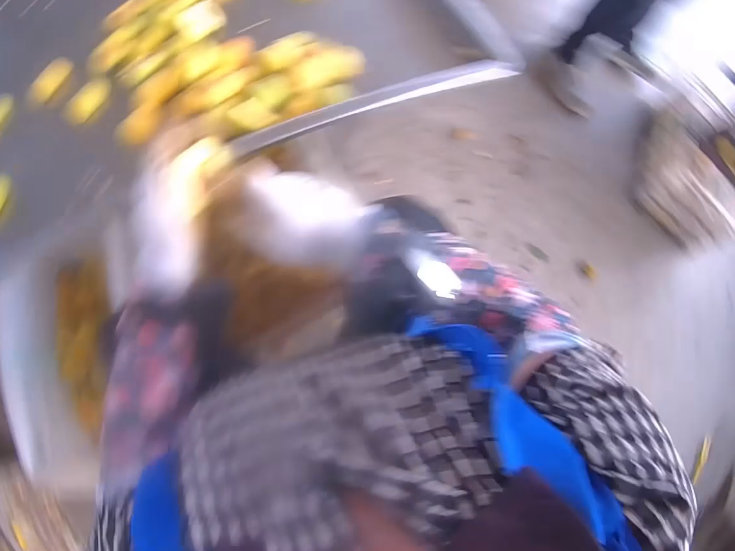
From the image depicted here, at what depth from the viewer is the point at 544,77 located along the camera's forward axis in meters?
1.010

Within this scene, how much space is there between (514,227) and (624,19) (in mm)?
839

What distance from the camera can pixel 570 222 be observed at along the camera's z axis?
981 millimetres

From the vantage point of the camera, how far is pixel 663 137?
92.6cm

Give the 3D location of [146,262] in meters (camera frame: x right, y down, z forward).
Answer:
(-0.188, -0.010, 0.301)

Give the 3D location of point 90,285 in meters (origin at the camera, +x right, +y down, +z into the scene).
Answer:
(-0.647, 0.031, 0.766)

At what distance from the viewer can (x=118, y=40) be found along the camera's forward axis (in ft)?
1.555

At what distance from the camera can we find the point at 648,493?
0.487ft

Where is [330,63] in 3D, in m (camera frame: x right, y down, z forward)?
(-0.050, -0.293, 0.493)

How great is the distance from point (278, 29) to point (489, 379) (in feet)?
2.083

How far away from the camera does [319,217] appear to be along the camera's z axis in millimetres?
337

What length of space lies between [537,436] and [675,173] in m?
1.143

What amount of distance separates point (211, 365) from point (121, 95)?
43.4 centimetres

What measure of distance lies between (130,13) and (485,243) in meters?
0.928

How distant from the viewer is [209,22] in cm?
49.4

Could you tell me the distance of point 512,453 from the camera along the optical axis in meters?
0.196

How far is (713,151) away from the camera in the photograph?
82.1 centimetres
